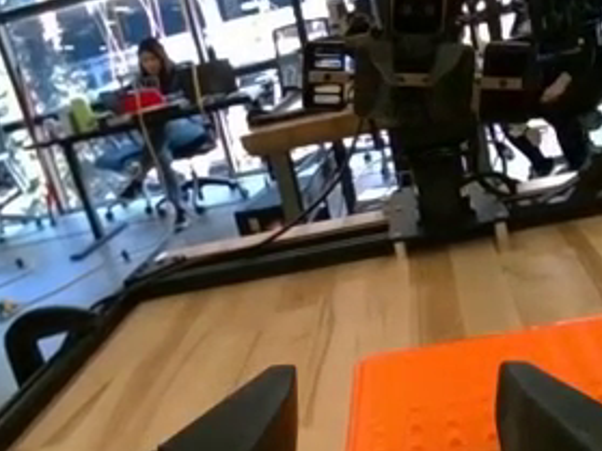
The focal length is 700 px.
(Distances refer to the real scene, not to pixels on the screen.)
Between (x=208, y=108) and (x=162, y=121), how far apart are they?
300mm

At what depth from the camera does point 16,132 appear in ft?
15.24

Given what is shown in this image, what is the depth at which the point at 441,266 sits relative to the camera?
2.164ft

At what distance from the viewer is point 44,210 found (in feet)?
15.04

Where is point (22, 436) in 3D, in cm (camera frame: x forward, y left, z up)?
(52.9, 21.1, -16.1)

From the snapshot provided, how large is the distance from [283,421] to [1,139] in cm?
498.5

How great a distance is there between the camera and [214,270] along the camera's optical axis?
0.79 metres

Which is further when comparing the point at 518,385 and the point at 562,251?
the point at 562,251

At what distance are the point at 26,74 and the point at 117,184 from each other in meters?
0.96

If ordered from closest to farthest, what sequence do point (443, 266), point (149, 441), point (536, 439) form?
point (536, 439)
point (149, 441)
point (443, 266)

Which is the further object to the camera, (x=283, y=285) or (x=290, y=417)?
(x=283, y=285)

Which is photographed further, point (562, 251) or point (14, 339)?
point (14, 339)

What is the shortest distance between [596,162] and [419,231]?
0.664 ft

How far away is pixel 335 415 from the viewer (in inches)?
17.77

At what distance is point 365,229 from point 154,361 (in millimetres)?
313

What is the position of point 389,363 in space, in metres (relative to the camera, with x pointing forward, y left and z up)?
(0.390, -0.050, -0.078)

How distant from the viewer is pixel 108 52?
14.866ft

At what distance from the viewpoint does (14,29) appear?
456.3 centimetres

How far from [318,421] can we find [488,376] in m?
0.14

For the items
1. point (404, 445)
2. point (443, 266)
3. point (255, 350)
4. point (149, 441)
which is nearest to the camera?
point (404, 445)

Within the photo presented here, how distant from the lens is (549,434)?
8.2cm

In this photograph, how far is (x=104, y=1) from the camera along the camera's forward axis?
4486 millimetres

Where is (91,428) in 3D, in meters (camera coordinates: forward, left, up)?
(0.517, 0.155, -0.151)
